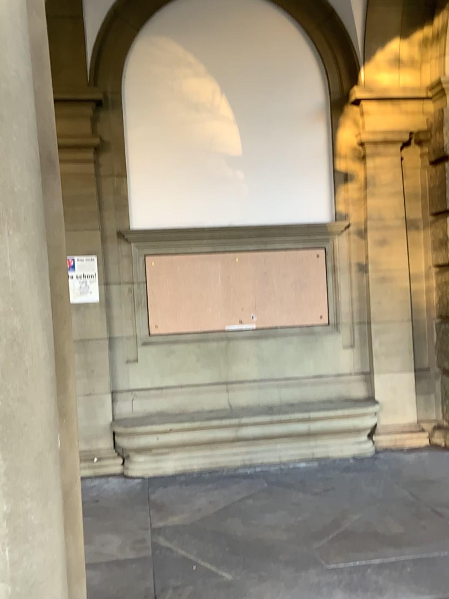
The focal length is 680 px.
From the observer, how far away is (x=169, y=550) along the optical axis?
4.12m

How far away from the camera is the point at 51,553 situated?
2112mm

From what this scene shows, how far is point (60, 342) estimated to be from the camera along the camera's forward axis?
8.88ft

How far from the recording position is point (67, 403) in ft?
9.03

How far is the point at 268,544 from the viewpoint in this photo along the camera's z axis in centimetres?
412

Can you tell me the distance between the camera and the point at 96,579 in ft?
12.3

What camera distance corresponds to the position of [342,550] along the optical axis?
395cm

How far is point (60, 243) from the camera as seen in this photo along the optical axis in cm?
283

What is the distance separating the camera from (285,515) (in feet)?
15.1
